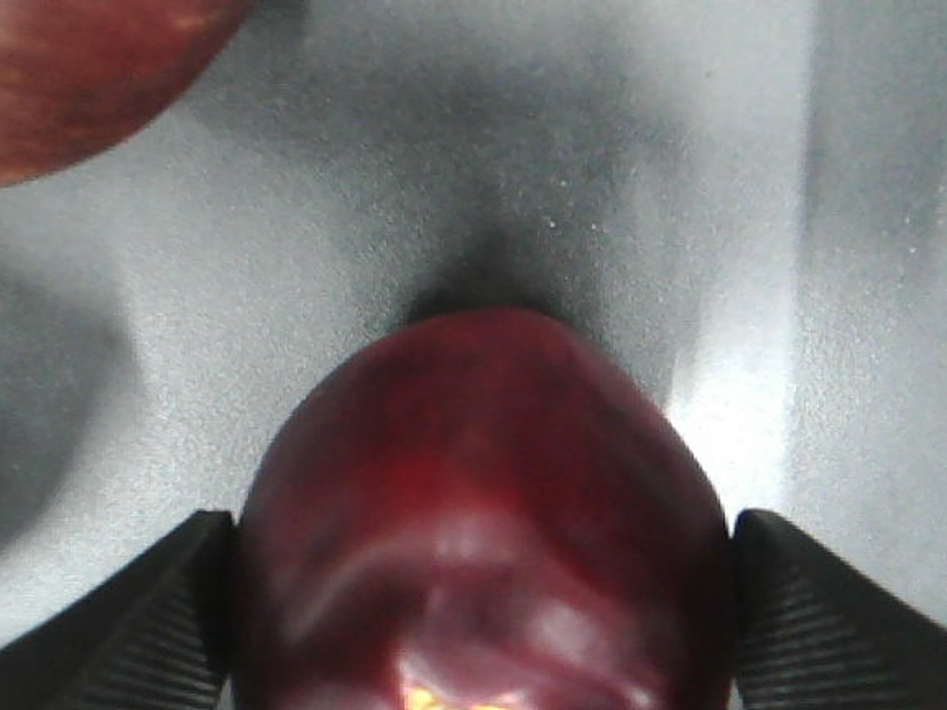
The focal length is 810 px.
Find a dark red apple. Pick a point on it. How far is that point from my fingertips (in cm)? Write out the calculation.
Where the fingertips would meet: pixel (487, 573), depth ≈ 12.0 cm
Dark red apple: pixel (487, 584), depth ≈ 9.1 cm
Ahead = object depth - fingertip depth = 9.1 - 12.0 = -2.9 cm
Right of the fingertips ≈ 0.0 cm
Down from the fingertips ≈ -0.6 cm
Distance = sqrt(ahead^2 + right^2 + down^2) = sqrt((-2.9)^2 + 0.0^2 + (-0.6)^2) = 3.0 cm
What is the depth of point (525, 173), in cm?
14.3
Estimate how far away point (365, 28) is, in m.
0.135
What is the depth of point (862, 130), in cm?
13.7
